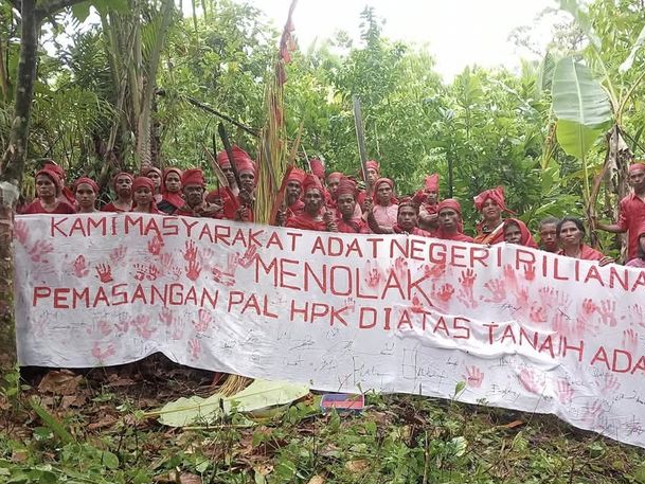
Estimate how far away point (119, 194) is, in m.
5.51
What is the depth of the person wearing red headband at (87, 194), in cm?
535.5
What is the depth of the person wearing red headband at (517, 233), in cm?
547.7
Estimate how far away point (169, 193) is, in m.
6.13
